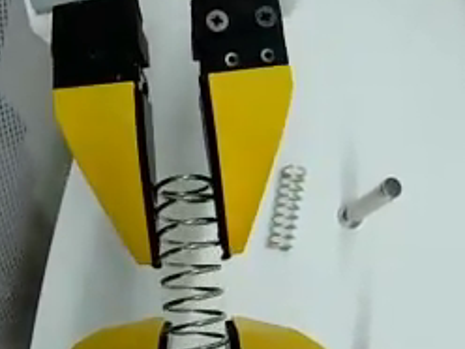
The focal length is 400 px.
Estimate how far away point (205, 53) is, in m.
0.095
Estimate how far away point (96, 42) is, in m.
0.095
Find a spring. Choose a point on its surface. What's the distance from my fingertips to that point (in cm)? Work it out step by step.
Where the fingertips would meet: pixel (196, 331), depth ≈ 12.5 cm
Spring: pixel (291, 179), depth ≈ 24.4 cm
Forward = object depth − fingertip depth = 24.4 − 12.5 = 11.9 cm
Right of the fingertips ≈ 6.4 cm
Down from the fingertips ≈ -4.3 cm
Total distance = √(forward² + right² + down²) = √(11.9² + 6.4² + (-4.3)²) = 14.2 cm
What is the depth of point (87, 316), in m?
0.211
